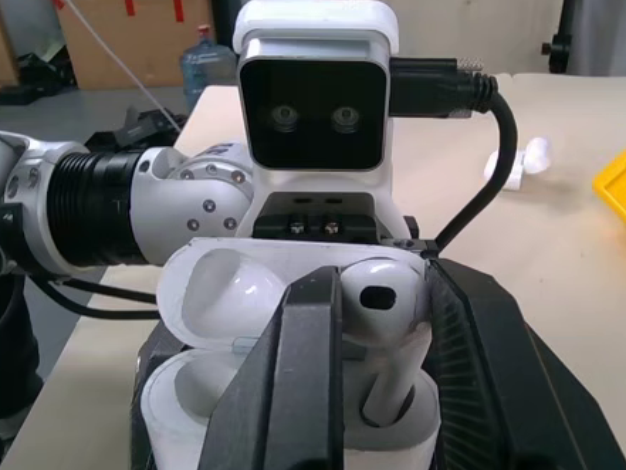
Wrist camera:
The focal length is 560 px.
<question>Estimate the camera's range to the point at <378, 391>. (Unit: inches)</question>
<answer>Estimated at 4.2 inches.</answer>
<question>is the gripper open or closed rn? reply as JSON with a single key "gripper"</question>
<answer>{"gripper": "open"}</answer>
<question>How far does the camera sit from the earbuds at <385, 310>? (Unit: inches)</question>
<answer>3.8 inches, roughly.</answer>
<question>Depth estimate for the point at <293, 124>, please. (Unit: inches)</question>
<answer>That's 6.2 inches.</answer>
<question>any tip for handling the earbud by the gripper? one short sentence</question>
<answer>Grip it lightly and keep the stem lined up with its slot in the case.</answer>
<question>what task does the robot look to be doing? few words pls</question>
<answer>Putting earbuds in their charging case</answer>
